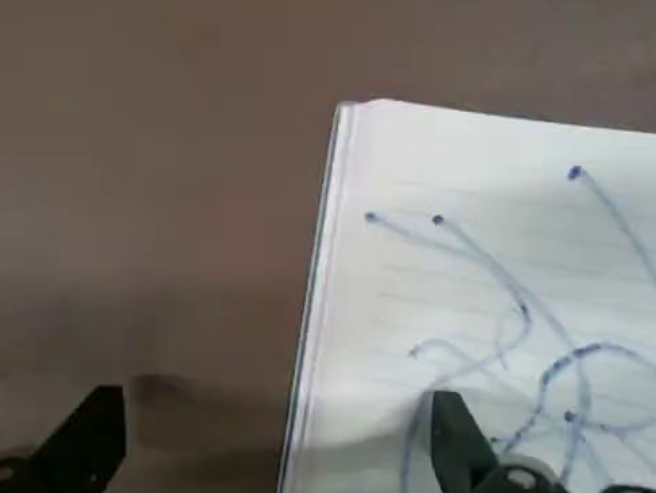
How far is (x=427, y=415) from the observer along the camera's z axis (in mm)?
149

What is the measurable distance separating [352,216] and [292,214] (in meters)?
0.017

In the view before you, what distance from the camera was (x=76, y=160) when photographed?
6.07 inches

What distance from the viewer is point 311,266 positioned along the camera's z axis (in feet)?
0.498

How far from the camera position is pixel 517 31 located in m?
0.148

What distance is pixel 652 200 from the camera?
0.143 m

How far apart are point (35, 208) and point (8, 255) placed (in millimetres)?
17

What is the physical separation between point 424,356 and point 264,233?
0.057 meters

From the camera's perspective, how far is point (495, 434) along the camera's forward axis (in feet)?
0.486

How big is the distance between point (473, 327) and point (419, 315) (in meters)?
0.015

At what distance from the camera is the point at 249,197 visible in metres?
0.153

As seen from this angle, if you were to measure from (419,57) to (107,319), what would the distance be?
0.120m

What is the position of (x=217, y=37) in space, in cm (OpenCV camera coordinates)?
(-3.3, -6.2, 15.1)

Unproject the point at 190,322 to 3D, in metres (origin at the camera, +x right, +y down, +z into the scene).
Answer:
(-0.041, 0.023, 0.154)

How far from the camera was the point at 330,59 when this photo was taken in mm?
150

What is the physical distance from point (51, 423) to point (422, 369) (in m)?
0.113

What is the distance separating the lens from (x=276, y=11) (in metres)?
0.151

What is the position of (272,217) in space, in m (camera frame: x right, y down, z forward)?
(-0.016, -0.009, 0.153)
